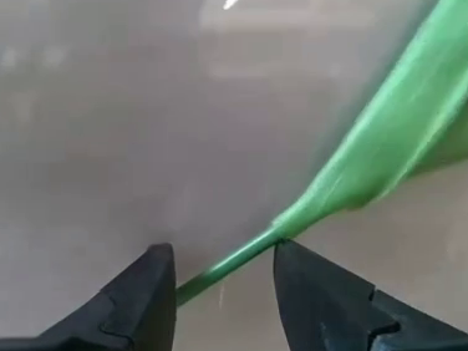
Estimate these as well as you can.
If I nudge the thin green stem at (225, 263) closer to the leaf at (400, 137), which way does it travel in the photo, left or right? right
If the leaf at (400, 137) were moved to the other side of the thin green stem at (225, 263), which way would it travel in the picture, left or right? left
